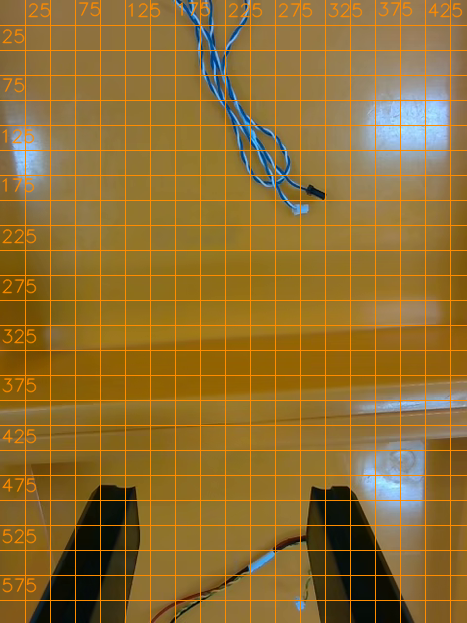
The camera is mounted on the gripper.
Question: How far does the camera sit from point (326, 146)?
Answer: 20.9 cm

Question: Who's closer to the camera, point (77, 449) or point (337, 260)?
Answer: point (77, 449)

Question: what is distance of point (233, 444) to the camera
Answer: 18.5 cm

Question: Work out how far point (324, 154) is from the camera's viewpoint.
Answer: 21.0 cm

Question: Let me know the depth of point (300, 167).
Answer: 21.2 cm

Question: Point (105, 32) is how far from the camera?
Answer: 19.5 cm

